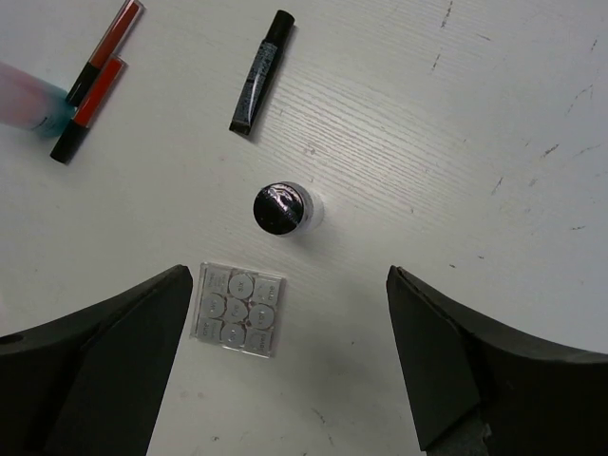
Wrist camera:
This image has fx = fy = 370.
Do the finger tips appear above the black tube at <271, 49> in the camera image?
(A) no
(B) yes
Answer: A
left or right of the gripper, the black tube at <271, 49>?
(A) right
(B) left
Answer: B
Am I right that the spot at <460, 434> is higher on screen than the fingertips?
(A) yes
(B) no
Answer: B
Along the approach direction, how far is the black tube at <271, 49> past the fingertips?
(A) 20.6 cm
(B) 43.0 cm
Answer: A
